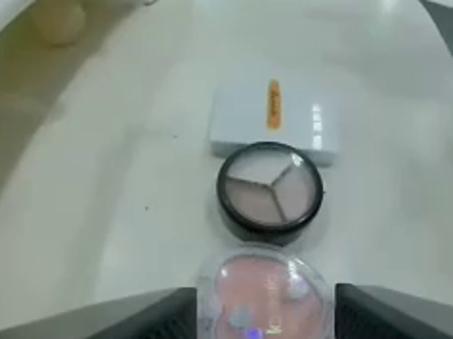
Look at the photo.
> What does the black round eyeshadow compact measure across? Report lengths in centimeters. Roughly is fine.
5
> distance camera the black round eyeshadow compact
Report lengths in centimeters. Roughly is fine.
13
